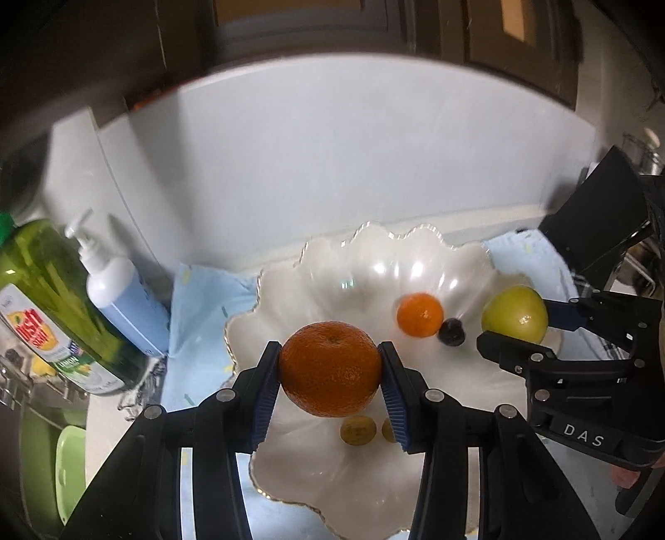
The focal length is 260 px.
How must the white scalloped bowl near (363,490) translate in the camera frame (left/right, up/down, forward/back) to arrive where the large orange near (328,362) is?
Left by 2.5 cm; up by 11.7 cm; back by 4.0 cm
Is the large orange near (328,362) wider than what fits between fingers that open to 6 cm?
No
